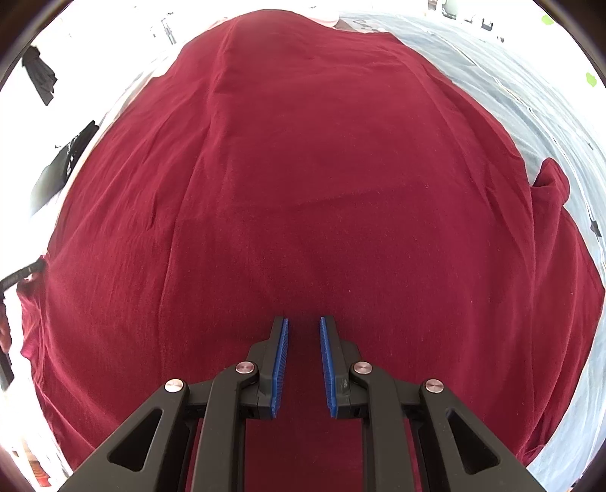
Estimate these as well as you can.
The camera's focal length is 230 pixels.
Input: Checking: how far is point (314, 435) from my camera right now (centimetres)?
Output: I'd say 8.9 cm.
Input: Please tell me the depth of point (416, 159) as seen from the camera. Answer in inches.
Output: I'd estimate 5.2 in.
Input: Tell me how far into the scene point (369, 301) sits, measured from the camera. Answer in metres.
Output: 0.107 m.
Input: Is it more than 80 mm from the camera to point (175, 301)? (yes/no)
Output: yes
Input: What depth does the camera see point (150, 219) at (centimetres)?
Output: Its depth is about 13.4 cm.
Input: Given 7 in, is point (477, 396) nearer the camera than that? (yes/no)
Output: yes
